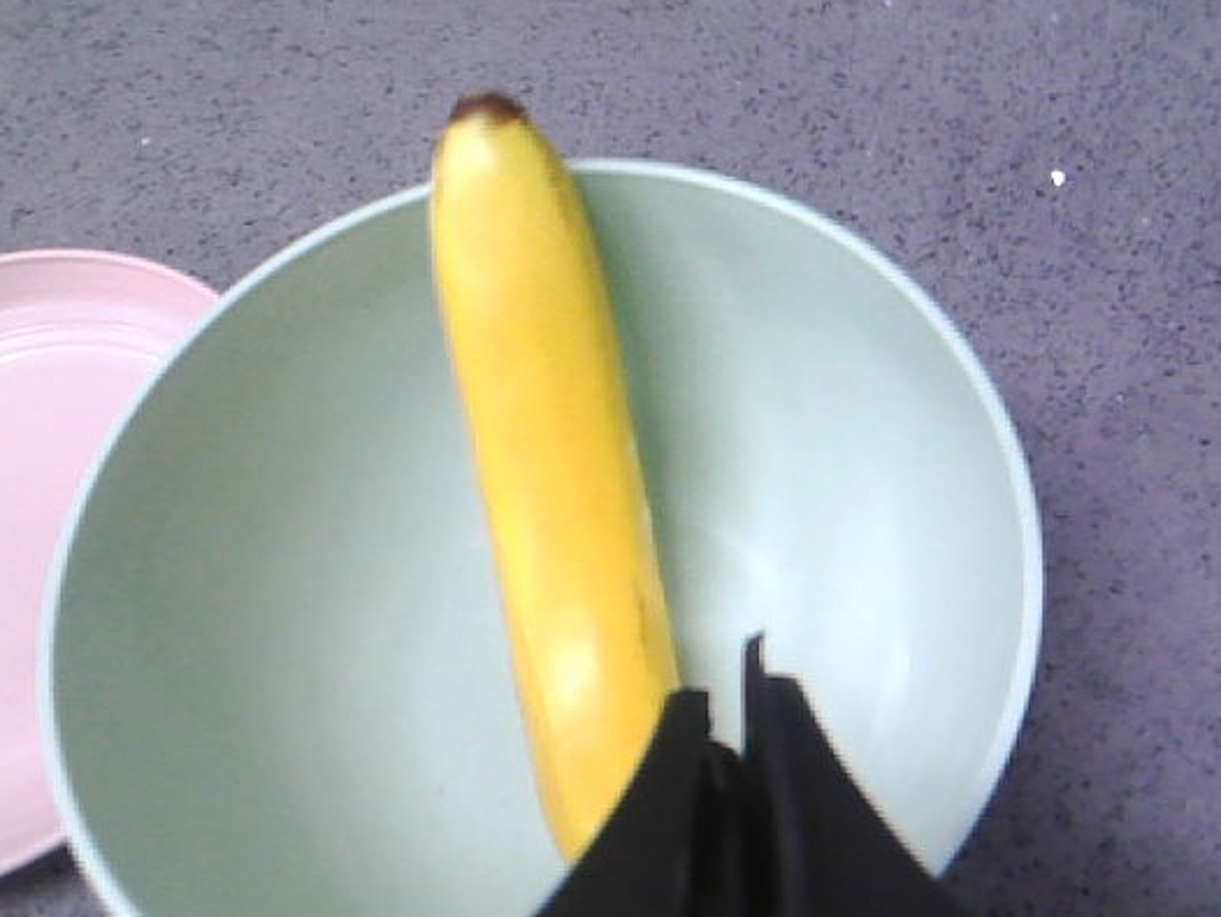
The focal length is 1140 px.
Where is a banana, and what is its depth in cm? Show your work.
Position in the image: (518, 272)
Endpoints: (480, 486), (637, 453)
Apparent span = sqrt((637 - 480)^2 + (486 - 453)^2) = 160 px
Real span: about 3.7 cm
Depth = focal length * real span / apparent span = 1140 * 3.7 / 160 = 26.4 cm
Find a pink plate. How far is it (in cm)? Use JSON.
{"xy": [80, 326], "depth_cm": 36.8}
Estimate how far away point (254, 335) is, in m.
0.271
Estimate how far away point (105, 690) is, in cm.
23.4
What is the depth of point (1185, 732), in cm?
30.1
